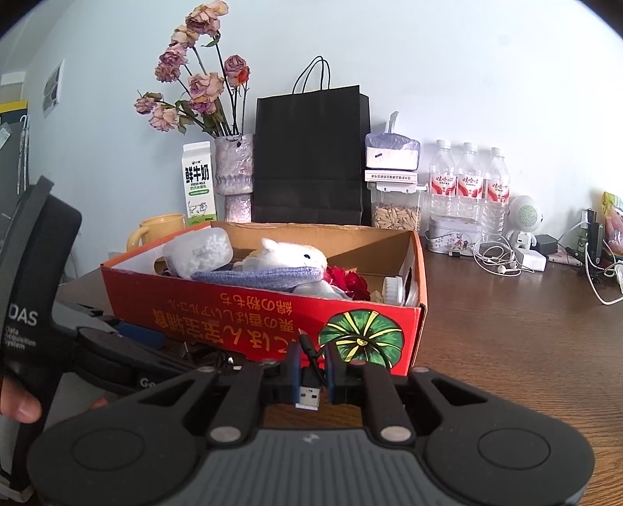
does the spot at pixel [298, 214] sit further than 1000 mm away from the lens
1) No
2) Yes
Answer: 1) No
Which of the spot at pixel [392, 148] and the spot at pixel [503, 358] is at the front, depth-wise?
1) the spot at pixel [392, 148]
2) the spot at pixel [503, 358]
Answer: 2) the spot at pixel [503, 358]
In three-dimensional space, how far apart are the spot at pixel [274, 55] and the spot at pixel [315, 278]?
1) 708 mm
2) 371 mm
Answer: 1) 708 mm
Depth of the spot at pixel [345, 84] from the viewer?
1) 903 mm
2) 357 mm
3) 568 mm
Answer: 3) 568 mm
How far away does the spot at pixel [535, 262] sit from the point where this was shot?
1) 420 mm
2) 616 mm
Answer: 1) 420 mm
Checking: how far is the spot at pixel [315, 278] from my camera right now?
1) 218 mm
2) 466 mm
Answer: 1) 218 mm
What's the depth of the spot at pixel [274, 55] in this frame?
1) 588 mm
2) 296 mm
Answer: 1) 588 mm
